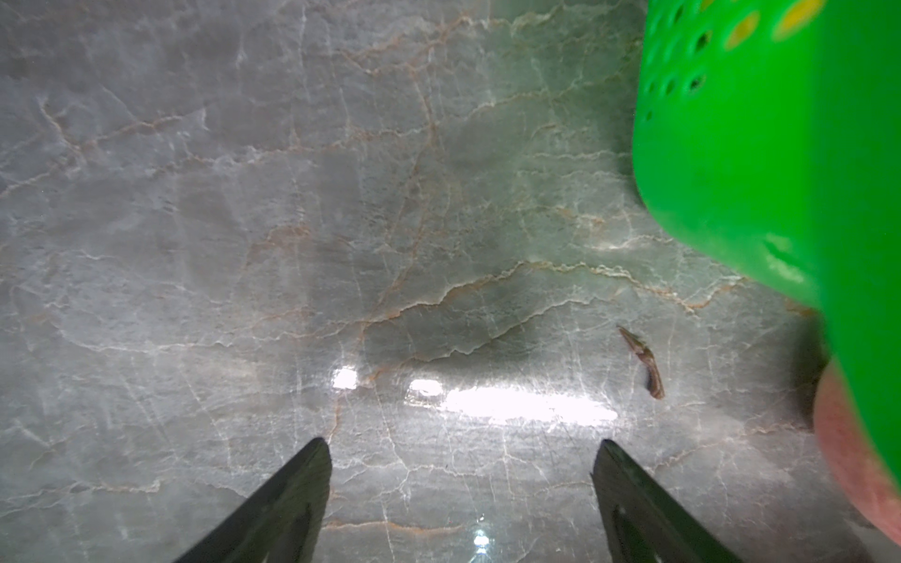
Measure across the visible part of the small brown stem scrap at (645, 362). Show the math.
Physical size ≈ 2.9 cm
Edge pixels: (630, 332), (663, 398)
Apparent size = √((663 − 630)² + (398 − 332)²) = 74 px
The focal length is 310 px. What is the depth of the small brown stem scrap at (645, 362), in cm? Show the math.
Distance = focal length × physical size / apparent size = 310 × 2.9 / 74 = 12.1 cm
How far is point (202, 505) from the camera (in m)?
0.126
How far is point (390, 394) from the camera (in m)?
0.121
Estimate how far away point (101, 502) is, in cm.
12.4
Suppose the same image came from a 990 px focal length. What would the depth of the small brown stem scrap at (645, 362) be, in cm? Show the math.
Distance = focal length × physical size / apparent size = 990 × 2.9 / 74 = 38.8 cm
